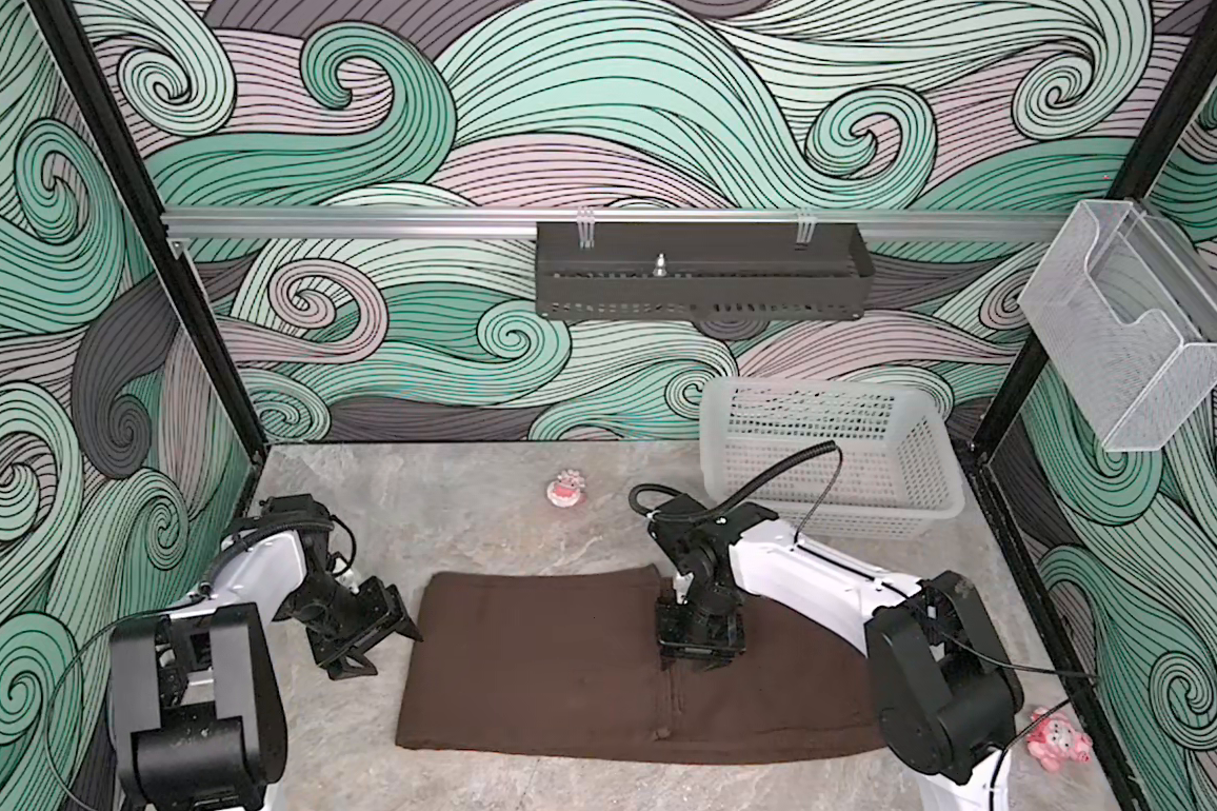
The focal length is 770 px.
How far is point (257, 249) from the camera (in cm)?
102.7
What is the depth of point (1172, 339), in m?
0.76
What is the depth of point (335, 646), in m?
0.85
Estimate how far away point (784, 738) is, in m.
0.90
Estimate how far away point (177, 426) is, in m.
1.06
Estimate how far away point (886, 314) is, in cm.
111.2
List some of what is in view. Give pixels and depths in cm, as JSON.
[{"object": "small pink white cupcake toy", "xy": [567, 490], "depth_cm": 114.8}]
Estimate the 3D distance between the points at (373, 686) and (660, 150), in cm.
75.4
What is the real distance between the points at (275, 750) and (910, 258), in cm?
98.1
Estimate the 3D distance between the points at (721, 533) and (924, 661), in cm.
23.1
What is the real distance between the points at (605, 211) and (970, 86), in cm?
44.1
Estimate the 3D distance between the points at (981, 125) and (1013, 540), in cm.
61.0
